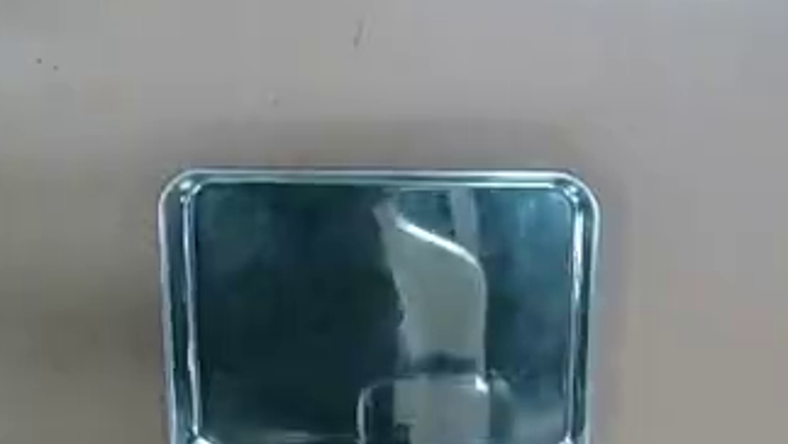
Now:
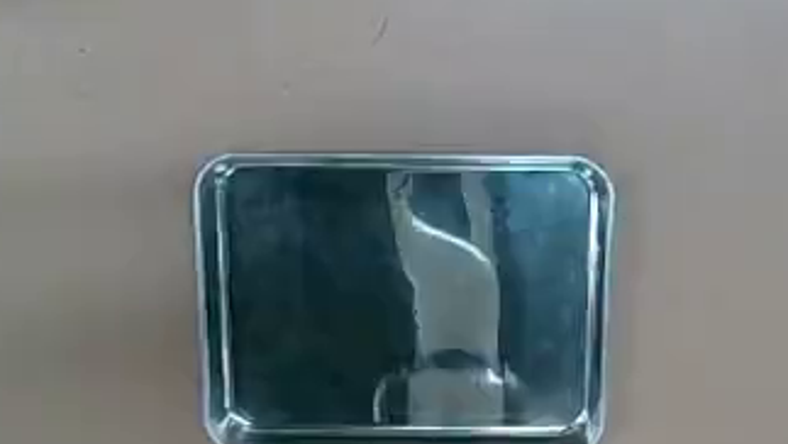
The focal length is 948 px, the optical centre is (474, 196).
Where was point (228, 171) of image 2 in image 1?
[194, 188]
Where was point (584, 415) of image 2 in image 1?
[567, 442]
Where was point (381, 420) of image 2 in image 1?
[363, 439]
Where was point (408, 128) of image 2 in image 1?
[385, 141]
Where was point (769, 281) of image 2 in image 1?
[761, 300]
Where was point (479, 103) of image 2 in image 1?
[459, 115]
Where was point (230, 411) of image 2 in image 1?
[198, 436]
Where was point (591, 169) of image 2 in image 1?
[575, 186]
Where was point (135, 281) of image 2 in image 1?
[101, 301]
